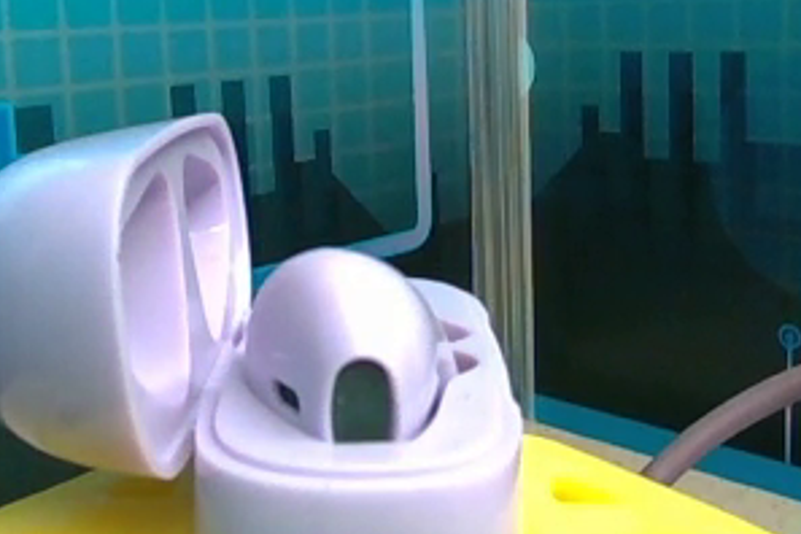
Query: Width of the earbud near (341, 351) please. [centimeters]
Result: Probably around 1.3 cm.
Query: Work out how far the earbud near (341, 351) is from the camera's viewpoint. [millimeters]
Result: Estimated at 65 mm.
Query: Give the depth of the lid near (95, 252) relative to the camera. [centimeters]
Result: Estimated at 6.9 cm.
